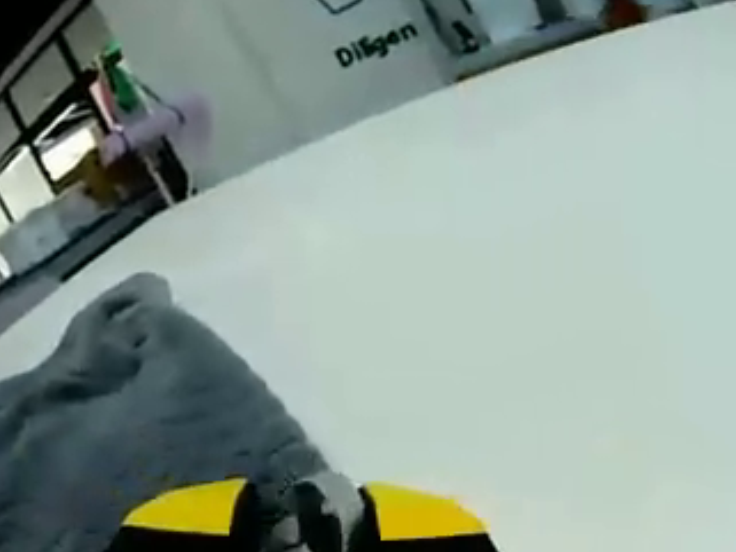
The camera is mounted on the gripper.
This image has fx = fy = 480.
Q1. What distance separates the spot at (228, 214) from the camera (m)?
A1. I'd say 0.663 meters.

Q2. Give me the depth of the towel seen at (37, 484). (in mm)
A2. Its depth is about 169 millimeters.

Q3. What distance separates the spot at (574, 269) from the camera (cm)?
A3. Maybe 18.8 centimeters.

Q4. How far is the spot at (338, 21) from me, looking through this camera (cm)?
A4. Estimated at 235.1 centimeters.

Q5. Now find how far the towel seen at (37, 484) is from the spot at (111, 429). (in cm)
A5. 4.7 centimeters

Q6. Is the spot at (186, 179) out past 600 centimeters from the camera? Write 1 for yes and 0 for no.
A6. 0

